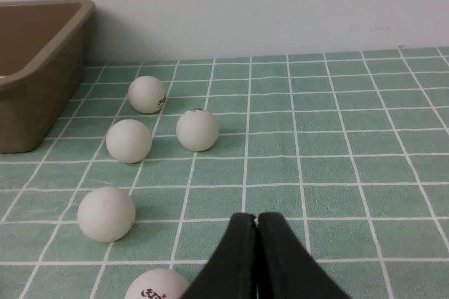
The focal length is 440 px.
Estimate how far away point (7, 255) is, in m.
0.327
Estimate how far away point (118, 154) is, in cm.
39.6
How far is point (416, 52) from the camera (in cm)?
57.1
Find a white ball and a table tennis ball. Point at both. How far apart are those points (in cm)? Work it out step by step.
White ball: at (106, 210), depth ≈ 31.5 cm
Table tennis ball: at (197, 123), depth ≈ 40.4 cm
Gap in the image plane ≈ 8.5 cm
Depth gap = 40.4 - 31.5 = 8.9 cm
Total distance = √(gap in the image plane² + depth gap²) = √(8.5² + 8.9²) = 12.3 cm
